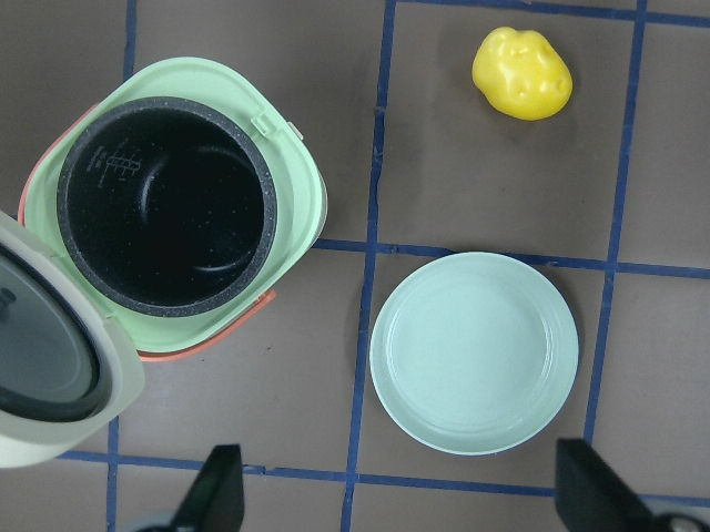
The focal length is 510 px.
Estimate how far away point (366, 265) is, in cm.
51.0
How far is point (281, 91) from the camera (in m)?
0.49
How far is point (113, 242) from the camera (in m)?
0.39
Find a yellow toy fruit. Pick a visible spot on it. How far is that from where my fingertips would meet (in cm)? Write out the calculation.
Where the fingertips would meet: pixel (396, 455), depth ≈ 16.0 cm
Yellow toy fruit: pixel (523, 73), depth ≈ 44.4 cm
Forward = object depth - fingertip depth = 44.4 - 16.0 = 28.4 cm
Right of the fingertips ≈ 12.9 cm
Down from the fingertips ≈ -22.4 cm
Distance = √(forward² + right² + down²) = √(28.4² + 12.9² + (-22.4)²) = 38.4 cm
